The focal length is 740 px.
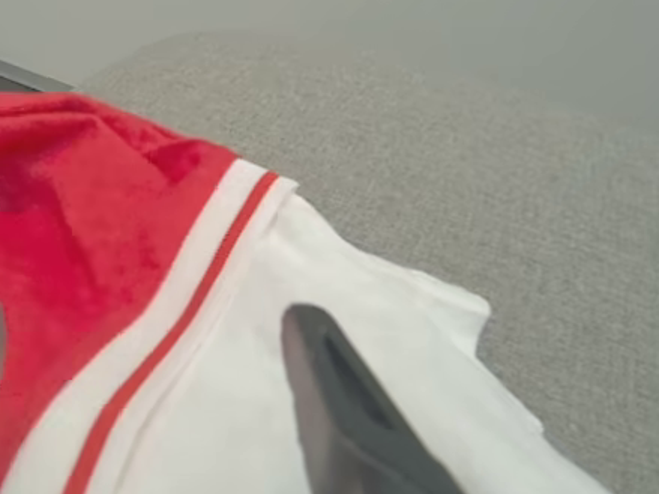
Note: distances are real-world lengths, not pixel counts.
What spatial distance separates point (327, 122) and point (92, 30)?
0.55 m

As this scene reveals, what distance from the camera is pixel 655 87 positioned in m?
0.62

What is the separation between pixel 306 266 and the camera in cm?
17.5

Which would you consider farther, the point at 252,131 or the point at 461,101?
the point at 461,101

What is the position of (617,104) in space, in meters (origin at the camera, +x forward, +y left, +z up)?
(0.635, -0.218, 0.110)

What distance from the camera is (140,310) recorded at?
0.521 feet

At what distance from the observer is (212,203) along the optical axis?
184 mm

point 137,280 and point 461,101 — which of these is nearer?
point 137,280

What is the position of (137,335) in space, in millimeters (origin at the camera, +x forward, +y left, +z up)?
(152, 41, -19)

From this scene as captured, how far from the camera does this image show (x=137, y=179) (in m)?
0.19

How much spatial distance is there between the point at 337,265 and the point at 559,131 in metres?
0.20

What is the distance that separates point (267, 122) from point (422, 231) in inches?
3.39

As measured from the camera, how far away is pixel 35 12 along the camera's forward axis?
784 mm

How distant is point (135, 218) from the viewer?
0.591 feet

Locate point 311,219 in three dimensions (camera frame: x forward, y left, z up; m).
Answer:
(0.188, 0.005, 0.007)

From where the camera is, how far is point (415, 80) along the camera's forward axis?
1.198 feet

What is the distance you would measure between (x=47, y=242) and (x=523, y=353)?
0.14 meters

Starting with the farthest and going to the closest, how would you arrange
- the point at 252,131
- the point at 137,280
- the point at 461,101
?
the point at 461,101 > the point at 252,131 > the point at 137,280

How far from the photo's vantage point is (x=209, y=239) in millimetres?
176

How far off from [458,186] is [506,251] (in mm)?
37

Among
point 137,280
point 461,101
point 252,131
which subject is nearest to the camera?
point 137,280

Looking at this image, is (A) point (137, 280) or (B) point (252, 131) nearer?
(A) point (137, 280)
